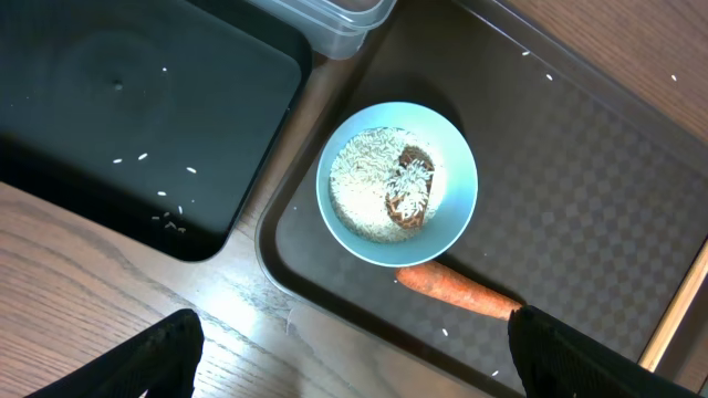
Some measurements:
Q: By how much should the gripper move forward to bring its tips level with the black tray at (581, 241)? I need it in centimeters. Reply in plain English.
A: The black tray at (581, 241) is 21.2 cm ahead.
Q: What's the forward offset of the carrot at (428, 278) from the fingertips along the tool axis? I need it in centimeters. Reply in plain English.
A: I'd say 15.8 cm.
Q: pointing line of jaws within 2 cm of the light-blue bowl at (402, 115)
A: no
Q: Need the left-right offset of the carrot wrt the fingertips. I need it in centimeters. Reply in plain English.
A: 5.8 cm right.
Q: Which direction and how far sideways to align the fingertips with the black tray at (581, 241)? I need it in centimeters. Reply in plain English.
A: Probably 21.0 cm right.
Q: How far back from the lens is the light-blue bowl? I need it in centimeters. Reply in plain English.
A: Close to 27.7 cm.
